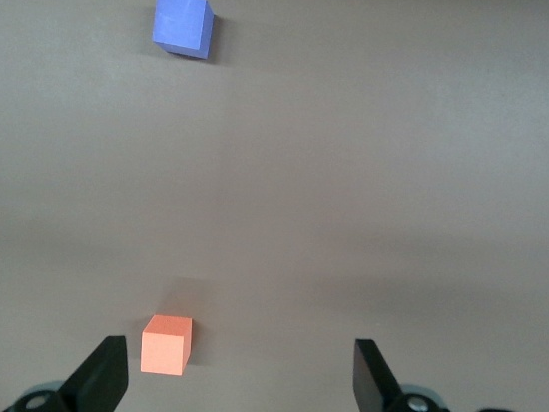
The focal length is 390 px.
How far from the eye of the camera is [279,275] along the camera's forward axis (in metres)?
0.594

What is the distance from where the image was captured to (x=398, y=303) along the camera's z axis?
60.3 centimetres

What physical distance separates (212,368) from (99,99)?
448 mm

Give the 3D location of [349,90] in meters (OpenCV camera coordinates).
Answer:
(0.106, -0.163, 0.543)

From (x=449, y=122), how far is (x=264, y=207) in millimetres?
294

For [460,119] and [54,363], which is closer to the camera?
[460,119]

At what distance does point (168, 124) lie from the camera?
1.804 feet

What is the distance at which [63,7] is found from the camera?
0.519 m

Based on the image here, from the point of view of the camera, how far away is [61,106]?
0.544 metres

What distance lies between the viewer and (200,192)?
0.568m

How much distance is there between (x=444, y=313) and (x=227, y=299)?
342 mm

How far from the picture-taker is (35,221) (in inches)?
22.63

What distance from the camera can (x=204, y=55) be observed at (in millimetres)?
510

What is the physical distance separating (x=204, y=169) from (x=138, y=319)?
0.263 metres

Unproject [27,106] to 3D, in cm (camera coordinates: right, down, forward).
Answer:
(-35.3, -14.3, 54.3)

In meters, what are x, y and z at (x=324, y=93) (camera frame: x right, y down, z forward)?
(0.071, -0.159, 0.544)

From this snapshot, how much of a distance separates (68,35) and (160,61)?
13.1cm

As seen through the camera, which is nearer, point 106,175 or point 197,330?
point 106,175

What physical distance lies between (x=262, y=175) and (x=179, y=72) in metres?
0.185

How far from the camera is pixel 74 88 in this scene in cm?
53.9

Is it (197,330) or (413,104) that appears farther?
(197,330)
